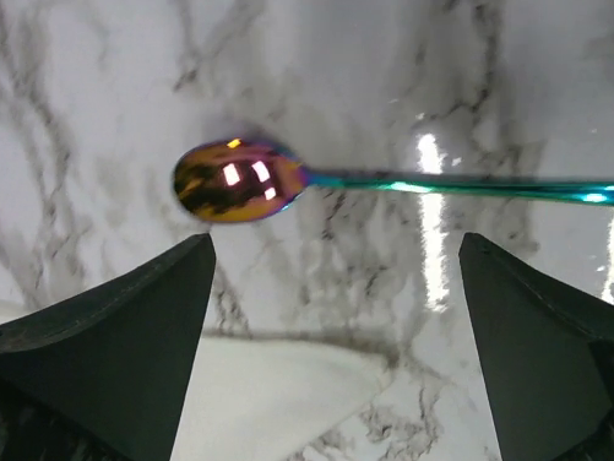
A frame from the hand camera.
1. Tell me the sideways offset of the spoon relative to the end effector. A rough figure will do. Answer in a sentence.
I need to move sideways to line up with the spoon, and the move is 0.04 metres to the left.
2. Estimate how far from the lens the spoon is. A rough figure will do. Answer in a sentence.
The camera is separated from the spoon by 0.19 metres.
